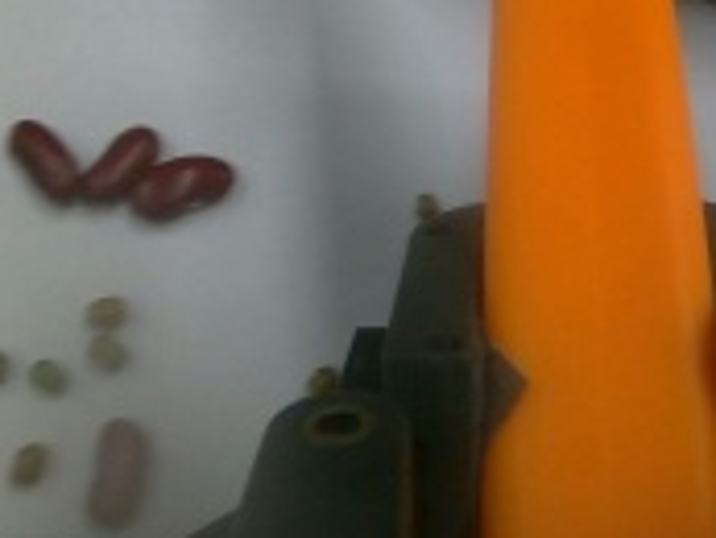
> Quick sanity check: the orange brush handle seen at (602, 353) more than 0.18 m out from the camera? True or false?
False
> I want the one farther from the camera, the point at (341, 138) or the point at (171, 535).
The point at (341, 138)
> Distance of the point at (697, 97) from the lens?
Approximately 0.181 m
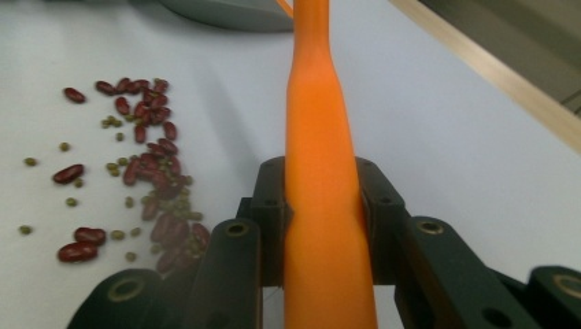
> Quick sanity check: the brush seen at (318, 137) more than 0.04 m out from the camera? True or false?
True
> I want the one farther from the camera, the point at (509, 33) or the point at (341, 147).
The point at (509, 33)
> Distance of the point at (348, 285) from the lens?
Approximately 0.069 m
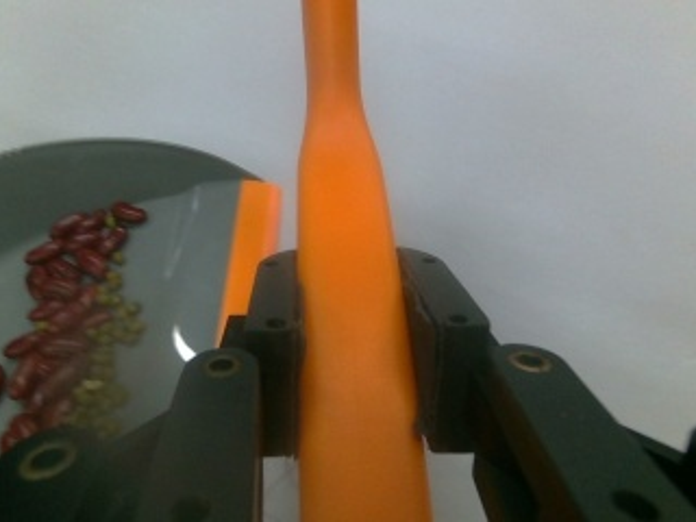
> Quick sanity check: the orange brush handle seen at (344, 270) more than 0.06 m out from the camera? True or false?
True
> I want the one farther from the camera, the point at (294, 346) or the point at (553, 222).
The point at (553, 222)
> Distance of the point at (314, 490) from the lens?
Approximately 0.072 m
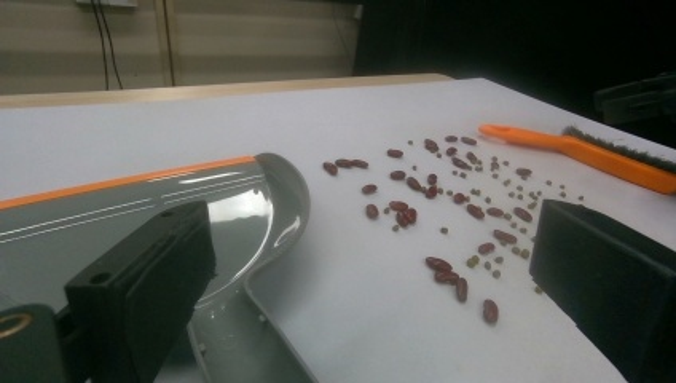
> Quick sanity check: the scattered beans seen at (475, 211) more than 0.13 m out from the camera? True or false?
True
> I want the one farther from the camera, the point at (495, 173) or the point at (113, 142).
The point at (495, 173)
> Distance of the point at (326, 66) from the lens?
Approximately 1.752 m
